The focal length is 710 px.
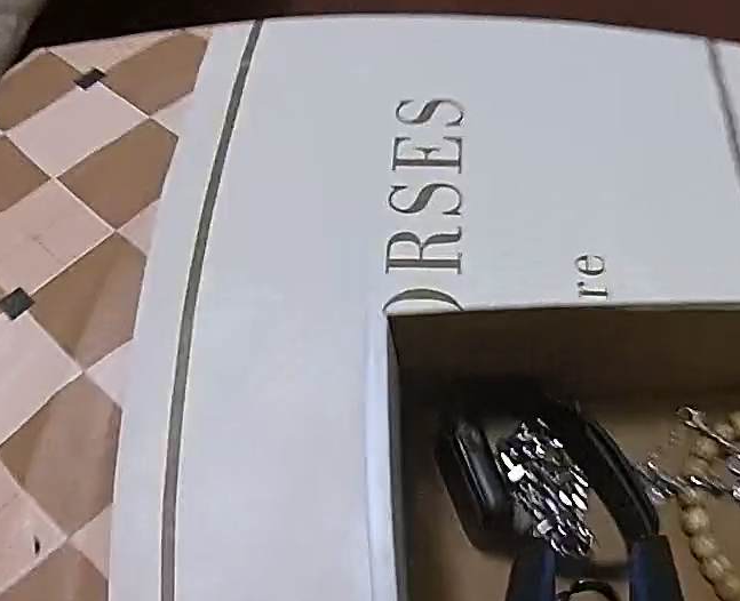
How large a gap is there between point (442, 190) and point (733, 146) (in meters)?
0.14

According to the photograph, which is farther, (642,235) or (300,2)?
(300,2)

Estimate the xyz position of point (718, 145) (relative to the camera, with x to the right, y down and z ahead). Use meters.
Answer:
(0.152, -0.074, 0.283)

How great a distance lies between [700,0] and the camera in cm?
98.7

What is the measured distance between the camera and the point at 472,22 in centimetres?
32.3

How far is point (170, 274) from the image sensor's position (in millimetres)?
269

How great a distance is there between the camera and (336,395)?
242mm

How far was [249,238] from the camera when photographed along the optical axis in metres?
0.27

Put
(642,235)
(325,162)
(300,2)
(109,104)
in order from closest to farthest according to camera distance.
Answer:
(642,235) → (325,162) → (109,104) → (300,2)

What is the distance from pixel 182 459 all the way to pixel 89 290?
0.08 metres

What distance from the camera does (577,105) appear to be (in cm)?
29.5

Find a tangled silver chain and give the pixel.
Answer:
[550,483]

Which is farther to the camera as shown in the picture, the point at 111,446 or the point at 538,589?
the point at 111,446

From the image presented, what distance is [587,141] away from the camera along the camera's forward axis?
0.29 meters

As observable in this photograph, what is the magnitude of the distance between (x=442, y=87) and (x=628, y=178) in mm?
92

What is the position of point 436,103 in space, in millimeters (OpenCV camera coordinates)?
(26, -86, 299)

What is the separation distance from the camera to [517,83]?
0.993 ft

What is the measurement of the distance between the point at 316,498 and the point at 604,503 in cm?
9.5
